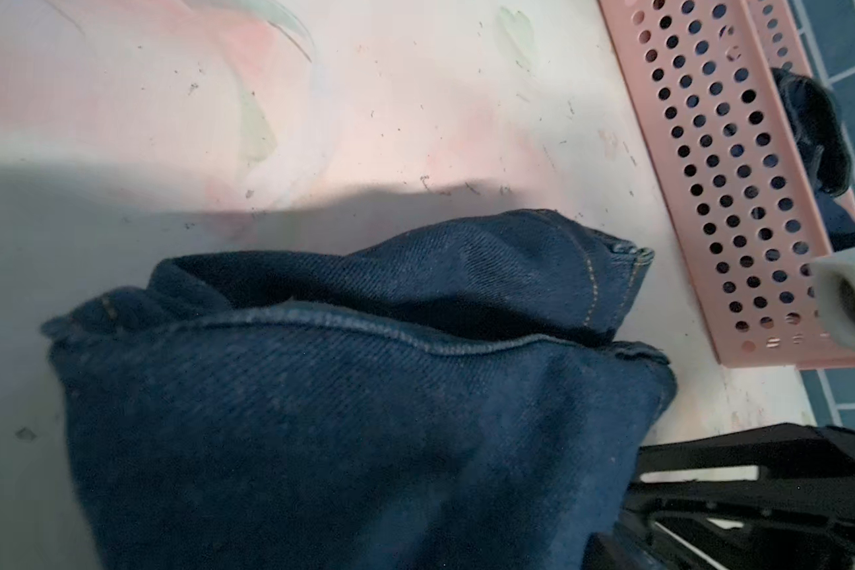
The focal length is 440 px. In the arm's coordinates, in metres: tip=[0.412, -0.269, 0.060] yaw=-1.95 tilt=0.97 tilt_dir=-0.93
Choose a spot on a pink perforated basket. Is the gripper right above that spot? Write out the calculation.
Pink perforated basket: pixel (693, 0)
Where the gripper would land: (292, 525)
Offset right in the picture: about 0.253 m
Offset up in the picture: about 0.305 m
Picture right, in the arm's axes = (cos(yaw), sin(yaw)) = (cos(-1.95), sin(-1.95)) = (-0.370, -0.929)
Picture up, in the arm's axes = (-sin(yaw), cos(yaw)) = (0.929, -0.370)
Move = offset right * picture right + offset up * picture up = 0.253 * (-0.370, -0.929) + 0.305 * (0.929, -0.370) = (0.190, -0.348) m
New position = tip + move = (0.412, -0.269) + (0.190, -0.348) = (0.602, -0.617) m
Length of the move = sqrt(0.190^2 + (-0.348)^2) = 0.396 m
Lined up (within 0.02 m)? 0.396 >= 0.02, so no
